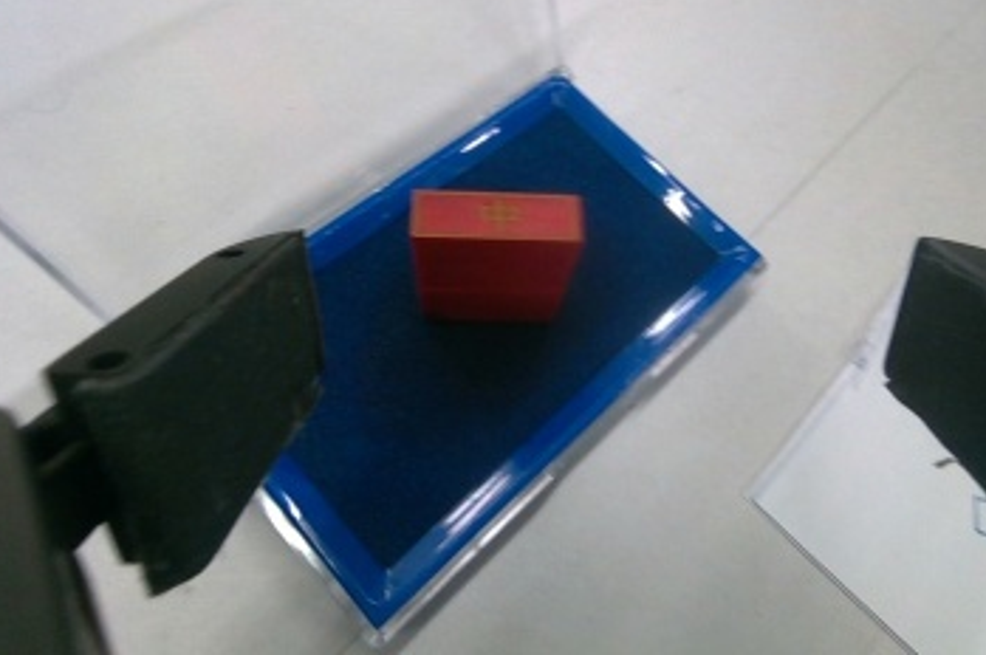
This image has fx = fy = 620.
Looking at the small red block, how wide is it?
3.4 centimeters
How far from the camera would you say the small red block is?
12.4 centimeters
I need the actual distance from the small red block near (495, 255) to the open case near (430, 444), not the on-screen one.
4.8 centimeters
